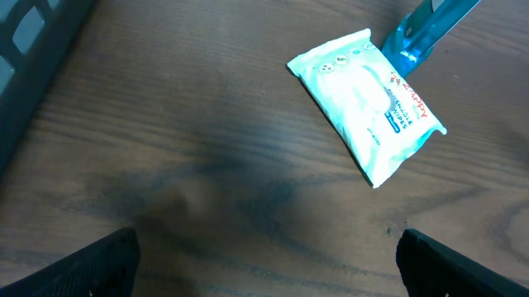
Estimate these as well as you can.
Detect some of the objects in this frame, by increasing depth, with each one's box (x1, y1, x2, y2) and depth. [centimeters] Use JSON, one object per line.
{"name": "dark plastic basket", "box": [0, 0, 95, 175], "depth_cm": 16.4}
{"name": "white wet wipes packet", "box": [288, 29, 446, 188], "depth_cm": 20.3}
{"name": "shiny blue metallic object", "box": [382, 0, 480, 77], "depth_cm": 23.9}

